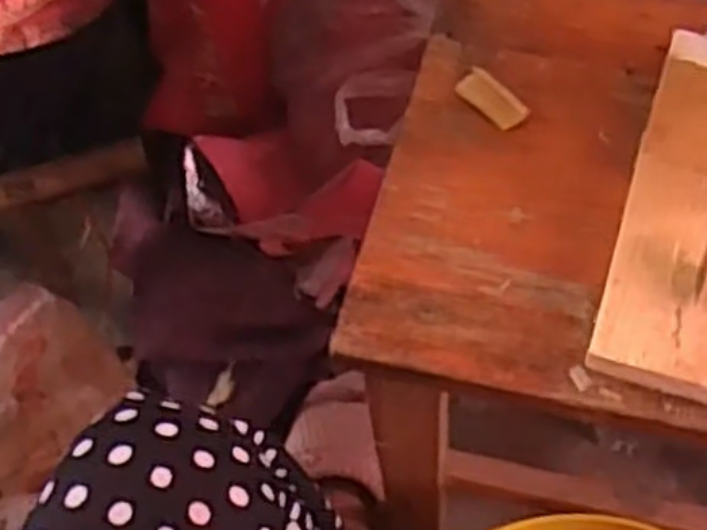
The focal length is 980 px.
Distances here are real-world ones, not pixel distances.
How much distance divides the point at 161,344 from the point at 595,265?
1.526ft

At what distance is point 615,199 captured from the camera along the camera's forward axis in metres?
0.44

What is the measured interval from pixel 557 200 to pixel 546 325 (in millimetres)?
64

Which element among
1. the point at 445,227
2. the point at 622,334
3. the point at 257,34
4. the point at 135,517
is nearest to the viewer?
the point at 135,517

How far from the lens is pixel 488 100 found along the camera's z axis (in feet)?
1.52

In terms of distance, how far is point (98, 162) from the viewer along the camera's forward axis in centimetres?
66.1

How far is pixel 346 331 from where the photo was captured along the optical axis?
41.7 centimetres

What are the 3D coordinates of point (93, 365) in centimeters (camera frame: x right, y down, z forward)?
(-17.4, 6.7, 69.9)

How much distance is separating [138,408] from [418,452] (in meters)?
0.20

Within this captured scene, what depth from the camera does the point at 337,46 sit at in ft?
2.37

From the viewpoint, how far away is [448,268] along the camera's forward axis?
0.43m

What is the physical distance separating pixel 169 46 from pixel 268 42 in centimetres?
13.5

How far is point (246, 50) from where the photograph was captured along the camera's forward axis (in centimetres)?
77.6

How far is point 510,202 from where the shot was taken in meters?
0.44

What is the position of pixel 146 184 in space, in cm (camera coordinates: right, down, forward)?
(-19.6, -7.8, 96.9)

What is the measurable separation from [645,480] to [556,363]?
0.43 m

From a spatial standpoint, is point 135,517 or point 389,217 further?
point 389,217

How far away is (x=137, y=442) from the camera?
0.36 metres

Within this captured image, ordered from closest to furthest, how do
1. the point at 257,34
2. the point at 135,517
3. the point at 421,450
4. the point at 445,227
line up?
the point at 135,517, the point at 445,227, the point at 421,450, the point at 257,34

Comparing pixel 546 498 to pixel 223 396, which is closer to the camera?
pixel 546 498

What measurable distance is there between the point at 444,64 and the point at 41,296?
0.31 metres

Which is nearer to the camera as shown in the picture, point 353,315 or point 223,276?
point 353,315

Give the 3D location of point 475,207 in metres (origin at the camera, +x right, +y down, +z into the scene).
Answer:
(0.056, -0.026, 0.441)
